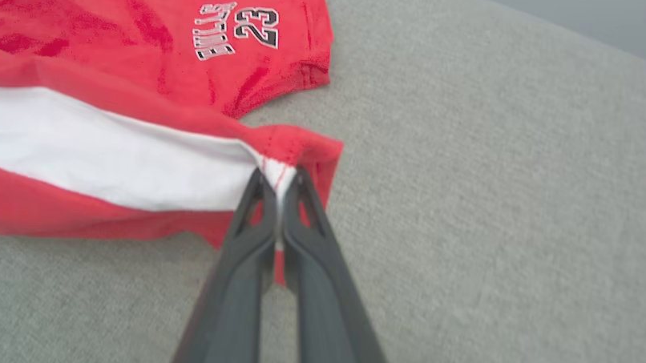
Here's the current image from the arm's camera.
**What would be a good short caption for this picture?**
Gripper pinching red Bulls sportswear

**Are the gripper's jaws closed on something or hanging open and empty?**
They are closed, pinching a bit of fabric.

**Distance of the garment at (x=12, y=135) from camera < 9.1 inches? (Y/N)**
Y

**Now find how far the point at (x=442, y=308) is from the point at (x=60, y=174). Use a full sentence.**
The direct distance between the point at (x=60, y=174) and the point at (x=442, y=308) works out to 7.3 inches.

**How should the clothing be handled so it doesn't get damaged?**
Hold the fabric gently and move it slowly, without tugging on the seams or the printed lettering.

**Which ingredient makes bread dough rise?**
Yeast

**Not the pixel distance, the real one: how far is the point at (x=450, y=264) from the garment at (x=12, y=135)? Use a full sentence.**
Taking depth into account, the point at (x=450, y=264) and the garment at (x=12, y=135) are 8.2 inches apart.

